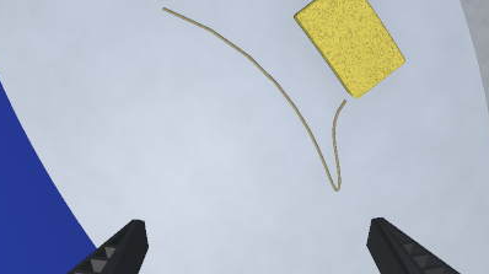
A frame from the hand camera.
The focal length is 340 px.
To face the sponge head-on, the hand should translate 10.2 cm right and 7.2 cm up.
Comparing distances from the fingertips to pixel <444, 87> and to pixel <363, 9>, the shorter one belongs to pixel <363, 9>.
